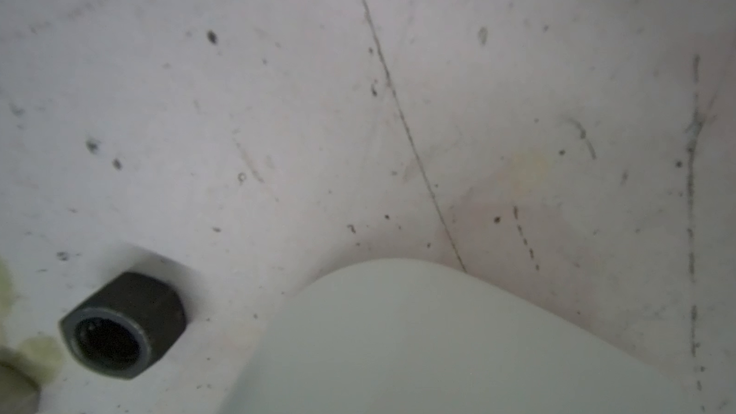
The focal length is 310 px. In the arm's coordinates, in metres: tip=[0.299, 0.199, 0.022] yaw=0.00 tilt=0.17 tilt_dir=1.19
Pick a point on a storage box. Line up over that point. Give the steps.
Storage box: at (444, 385)
Where the gripper would land: (403, 360)
Error right in the image ≈ 0.006 m
Error up in the image ≈ 0.029 m (measured in the arm's xy plane; from this camera angle, the point appears below the landing spot)
Image right, in the arm's axes = (cos(yaw), sin(yaw)) = (cos(0.00), sin(0.00)) = (1.000, 0.000)
Image up, in the arm's axes = (-sin(yaw), cos(yaw)) = (0.000, 1.000)
Move = error right * image right + error up * image up = 0.006 * (1.000, 0.000) + 0.029 * (0.000, 1.000) = (0.006, 0.029) m
Target = tip + move = (0.299, 0.199) + (0.006, 0.029) = (0.305, 0.228) m
Length of the move = sqrt(0.006^2 + 0.029^2) = 0.030 m
Already lined up (within 0.02 m)? 0.030 >= 0.02, so no
